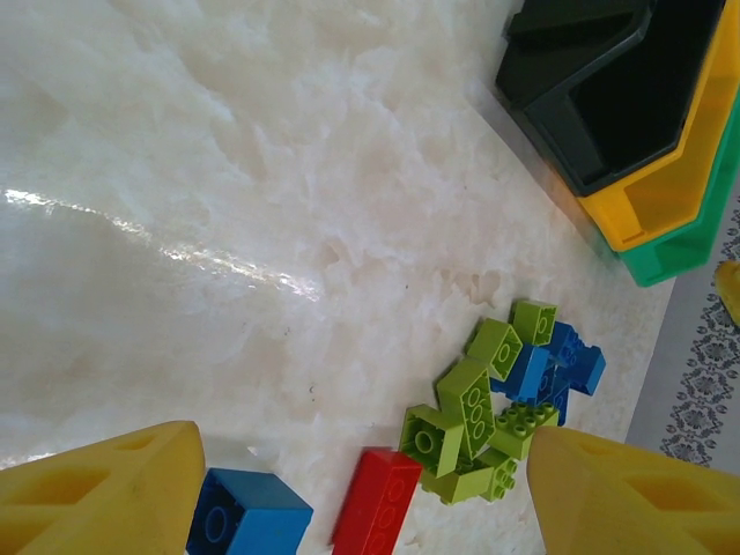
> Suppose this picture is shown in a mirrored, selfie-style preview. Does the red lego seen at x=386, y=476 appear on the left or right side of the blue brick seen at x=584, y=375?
right
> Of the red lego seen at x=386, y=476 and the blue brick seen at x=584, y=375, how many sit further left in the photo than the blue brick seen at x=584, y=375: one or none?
one
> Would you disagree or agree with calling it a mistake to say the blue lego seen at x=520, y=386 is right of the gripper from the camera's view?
disagree
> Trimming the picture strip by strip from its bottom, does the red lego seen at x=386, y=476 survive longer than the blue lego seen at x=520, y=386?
no
